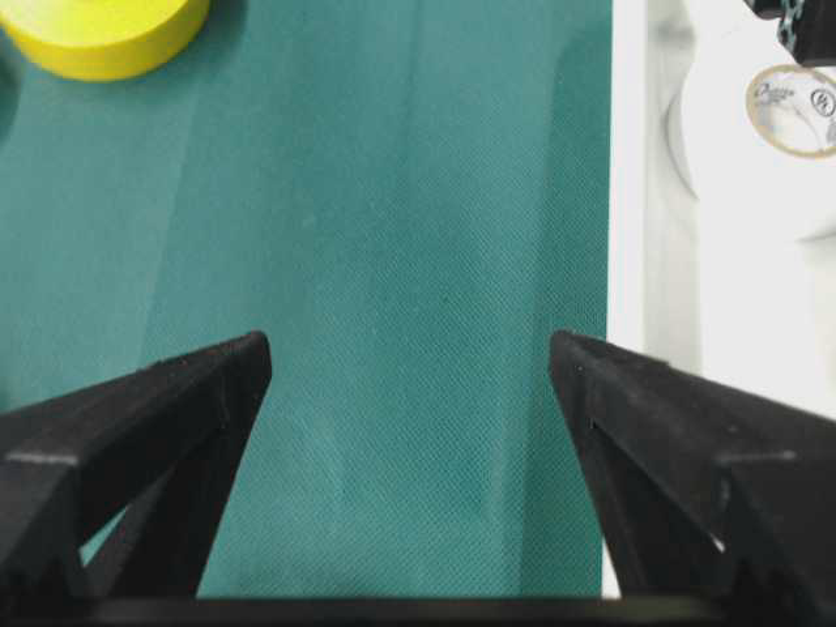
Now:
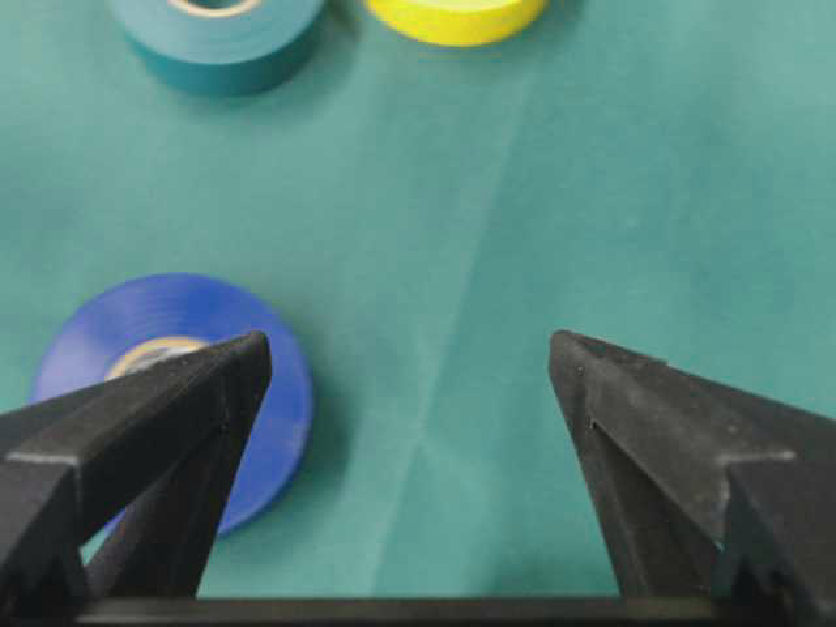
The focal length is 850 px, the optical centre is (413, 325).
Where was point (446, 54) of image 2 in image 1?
[109, 88]
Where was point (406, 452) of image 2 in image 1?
hidden
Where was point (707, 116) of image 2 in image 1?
[375, 105]
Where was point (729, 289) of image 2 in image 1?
[412, 268]
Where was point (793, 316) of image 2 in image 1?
[476, 283]
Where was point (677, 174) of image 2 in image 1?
[350, 166]
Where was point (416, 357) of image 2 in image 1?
hidden
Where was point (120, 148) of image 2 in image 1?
out of view
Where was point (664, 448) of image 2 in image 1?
on the gripper
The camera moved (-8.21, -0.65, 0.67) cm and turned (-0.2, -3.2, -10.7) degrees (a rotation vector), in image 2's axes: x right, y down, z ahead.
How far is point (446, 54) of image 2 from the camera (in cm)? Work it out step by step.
Same point in image 1: (109, 88)
Lens distortion: small
Corrected for the turn = (109, 88) rotated by (0.2, 3.2, 10.7) degrees = (209, 42)
Parallax in x = 209 - 446 = -237 px
Pixels from centre = 209 - 413 = -204 px
Depth = (focal length * move right - pixels from centre * move ahead) / parallax = (850 * (-8.21) - (-204) * 0.67) / (-237) = (-6978.5 - (-136.68)) / (-237) = -6841.82 / (-237) = 28.9 cm
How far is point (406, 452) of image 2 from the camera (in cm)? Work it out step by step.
Same point in image 1: hidden, so can't triangulate
Depth by eye ≈ 24.8 cm
